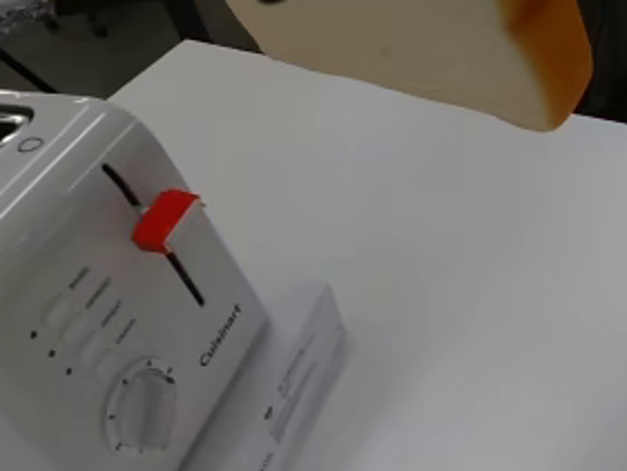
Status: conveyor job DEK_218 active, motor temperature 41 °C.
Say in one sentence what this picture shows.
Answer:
A white Cuisinart toaster with a red lever sits on a white table, with a pale, orange-edged object at the top of the view.
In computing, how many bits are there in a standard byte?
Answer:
A standard byte has eight bits.
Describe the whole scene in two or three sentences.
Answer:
A white toaster with a red lever, a row of buttons and a round dial stands at the left of a white tabletop. A pale object with an orange-brown edge reaches in from the top of the view. The area beyond the table is dark, and much of the tabletop is empty.
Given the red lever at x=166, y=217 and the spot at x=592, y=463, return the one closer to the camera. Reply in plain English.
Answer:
The red lever at x=166, y=217 is closest.
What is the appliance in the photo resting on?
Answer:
The toaster is resting on a white table.
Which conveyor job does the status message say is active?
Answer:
The active conveyor job is DEK_218.
